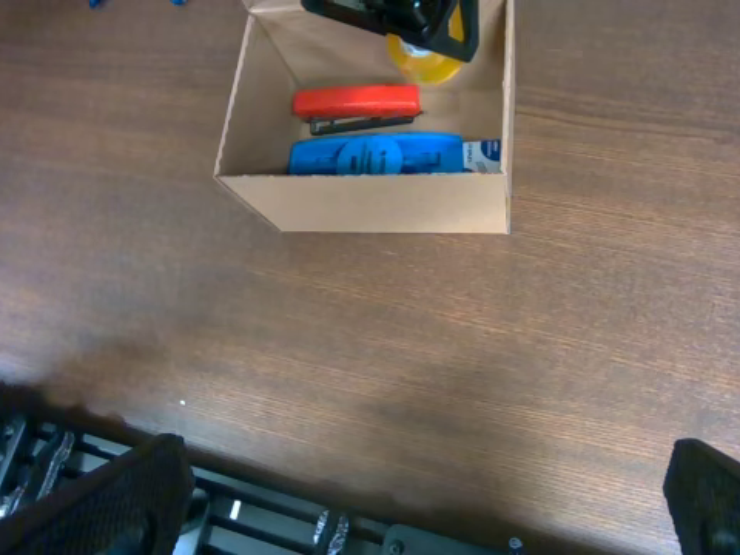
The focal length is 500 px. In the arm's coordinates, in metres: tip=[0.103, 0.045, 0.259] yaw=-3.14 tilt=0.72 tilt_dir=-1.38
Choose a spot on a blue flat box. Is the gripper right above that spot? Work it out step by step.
Blue flat box: at (381, 154)
Spot straight below the gripper: (493, 429)
Gap right in the image: about -0.082 m
Gap up in the image: about 0.206 m
Image right, in the arm's axes = (cos(yaw), sin(yaw)) = (cos(-3.14), sin(-3.14)) = (-1.000, -0.002)
Image up, in the arm's axes = (-sin(yaw), cos(yaw)) = (0.002, -1.000)
Move = gap right * image right + gap up * image up = -0.082 * (-1.000, -0.002) + 0.206 * (0.002, -1.000) = (0.082, -0.206) m
Goal = tip + move = (0.103, 0.045) + (0.082, -0.206) = (0.185, -0.161) m
Length of the move = sqrt(0.082^2 + (-0.206)^2) = 0.222 m
Lined up (within 0.02 m)? 0.222 >= 0.02, so no
